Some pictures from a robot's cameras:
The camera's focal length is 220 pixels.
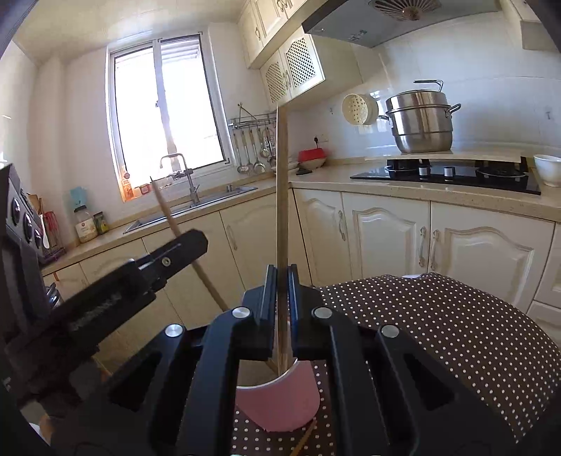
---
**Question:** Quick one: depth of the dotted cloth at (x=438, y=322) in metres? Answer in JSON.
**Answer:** {"value_m": 0.210}

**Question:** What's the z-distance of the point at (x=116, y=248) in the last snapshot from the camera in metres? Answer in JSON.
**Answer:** {"value_m": 0.840}

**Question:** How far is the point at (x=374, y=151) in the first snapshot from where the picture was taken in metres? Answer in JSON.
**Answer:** {"value_m": 1.300}

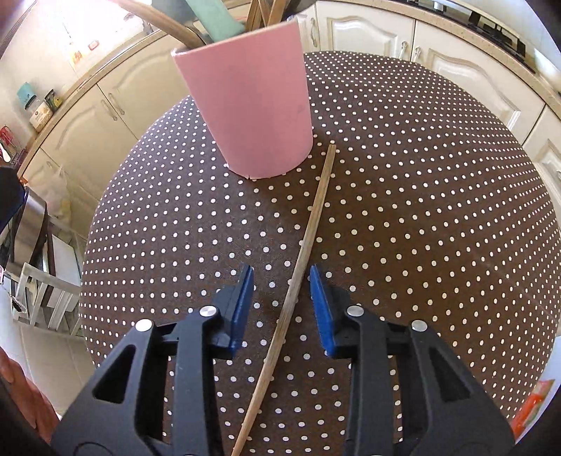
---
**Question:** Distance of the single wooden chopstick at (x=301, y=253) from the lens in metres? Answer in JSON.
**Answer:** {"value_m": 0.135}

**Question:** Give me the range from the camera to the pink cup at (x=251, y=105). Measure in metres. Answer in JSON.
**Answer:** {"value_m": 0.107}

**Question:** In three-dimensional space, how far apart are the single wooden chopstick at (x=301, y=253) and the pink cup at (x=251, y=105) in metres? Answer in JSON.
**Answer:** {"value_m": 0.093}

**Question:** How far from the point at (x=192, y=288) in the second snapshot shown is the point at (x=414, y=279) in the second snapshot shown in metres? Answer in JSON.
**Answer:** {"value_m": 0.148}

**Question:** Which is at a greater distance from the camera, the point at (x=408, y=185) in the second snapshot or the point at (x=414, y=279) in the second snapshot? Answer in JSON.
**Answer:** {"value": "point at (x=408, y=185) in the second snapshot"}

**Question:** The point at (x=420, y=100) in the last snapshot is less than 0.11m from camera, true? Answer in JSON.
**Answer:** {"value": false}

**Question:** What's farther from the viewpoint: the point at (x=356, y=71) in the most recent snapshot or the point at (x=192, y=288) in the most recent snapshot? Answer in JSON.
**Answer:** {"value": "point at (x=356, y=71) in the most recent snapshot"}

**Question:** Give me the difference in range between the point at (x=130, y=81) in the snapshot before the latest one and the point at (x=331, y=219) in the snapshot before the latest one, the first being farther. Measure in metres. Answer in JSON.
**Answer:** {"value_m": 0.199}

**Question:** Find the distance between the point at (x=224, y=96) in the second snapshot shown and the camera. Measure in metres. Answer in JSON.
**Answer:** {"value_m": 0.103}

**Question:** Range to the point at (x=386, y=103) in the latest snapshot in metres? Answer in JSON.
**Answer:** {"value_m": 0.194}

